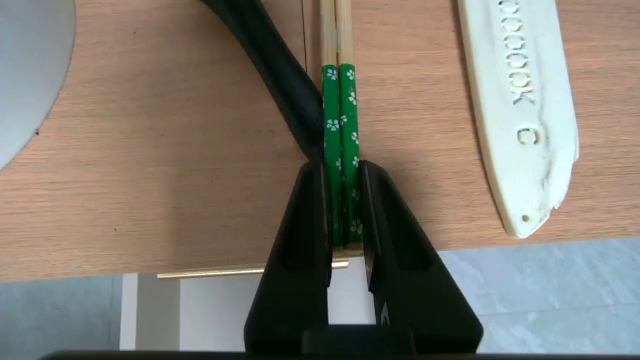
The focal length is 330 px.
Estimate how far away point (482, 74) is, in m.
0.16
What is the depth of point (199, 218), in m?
0.15
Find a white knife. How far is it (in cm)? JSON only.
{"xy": [525, 110], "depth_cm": 15.8}
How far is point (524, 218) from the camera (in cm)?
15.0
